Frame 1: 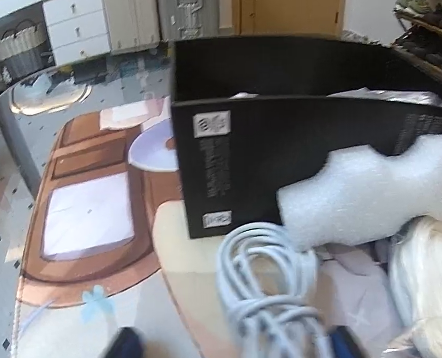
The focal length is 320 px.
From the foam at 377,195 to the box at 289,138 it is 44 mm.
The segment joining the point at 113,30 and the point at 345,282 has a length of 1895 mm.
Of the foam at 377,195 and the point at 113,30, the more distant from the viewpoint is the point at 113,30.
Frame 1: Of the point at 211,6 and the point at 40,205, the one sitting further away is the point at 211,6.
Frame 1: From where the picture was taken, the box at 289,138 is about 129 mm away.
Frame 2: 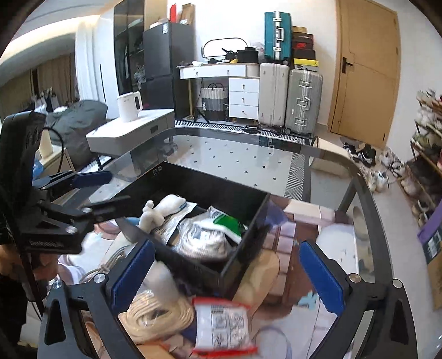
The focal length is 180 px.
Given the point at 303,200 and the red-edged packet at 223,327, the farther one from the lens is the point at 303,200.
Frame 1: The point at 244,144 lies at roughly 128 mm from the camera.
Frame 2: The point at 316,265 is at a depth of 77 mm.
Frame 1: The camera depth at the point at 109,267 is 147 mm.
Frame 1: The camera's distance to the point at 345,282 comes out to 135 mm.
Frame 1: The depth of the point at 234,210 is 150 mm.
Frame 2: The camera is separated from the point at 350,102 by 1606 mm.
